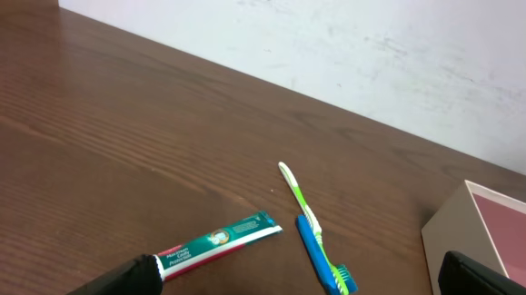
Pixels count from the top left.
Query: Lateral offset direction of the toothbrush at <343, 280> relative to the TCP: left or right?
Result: Right
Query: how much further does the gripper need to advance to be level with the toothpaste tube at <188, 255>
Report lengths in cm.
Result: Approximately 10.9 cm
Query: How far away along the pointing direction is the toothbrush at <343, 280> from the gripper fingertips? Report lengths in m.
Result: Approximately 0.126 m
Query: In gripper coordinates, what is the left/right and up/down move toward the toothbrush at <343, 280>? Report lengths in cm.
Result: Right by 4.7 cm; down by 14.4 cm
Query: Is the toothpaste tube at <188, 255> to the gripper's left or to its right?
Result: Left
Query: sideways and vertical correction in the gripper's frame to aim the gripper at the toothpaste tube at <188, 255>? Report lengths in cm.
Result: Left by 8.4 cm; down by 9.7 cm
